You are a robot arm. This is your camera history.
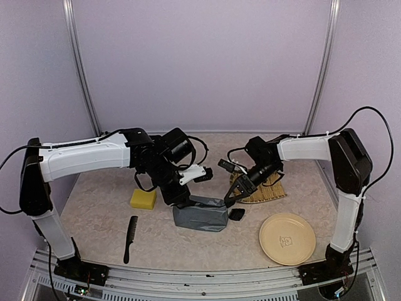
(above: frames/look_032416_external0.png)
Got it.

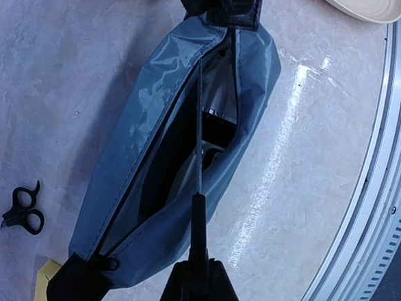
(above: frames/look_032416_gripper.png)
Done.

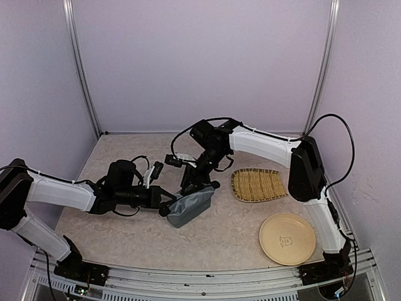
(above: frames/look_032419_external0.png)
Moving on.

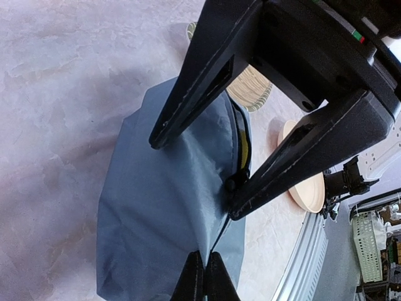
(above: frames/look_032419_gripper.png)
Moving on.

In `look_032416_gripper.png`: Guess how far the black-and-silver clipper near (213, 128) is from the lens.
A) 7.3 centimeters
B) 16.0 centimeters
B) 16.0 centimeters
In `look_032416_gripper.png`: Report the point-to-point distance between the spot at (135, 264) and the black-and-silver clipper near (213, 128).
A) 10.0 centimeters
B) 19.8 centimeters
A) 10.0 centimeters
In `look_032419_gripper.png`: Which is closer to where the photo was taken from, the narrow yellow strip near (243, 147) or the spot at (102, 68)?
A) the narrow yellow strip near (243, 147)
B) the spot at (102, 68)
A) the narrow yellow strip near (243, 147)
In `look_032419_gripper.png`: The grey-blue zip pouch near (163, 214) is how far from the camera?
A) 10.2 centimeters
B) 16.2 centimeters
A) 10.2 centimeters
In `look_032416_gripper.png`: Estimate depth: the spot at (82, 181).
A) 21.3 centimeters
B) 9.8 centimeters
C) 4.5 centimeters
A) 21.3 centimeters
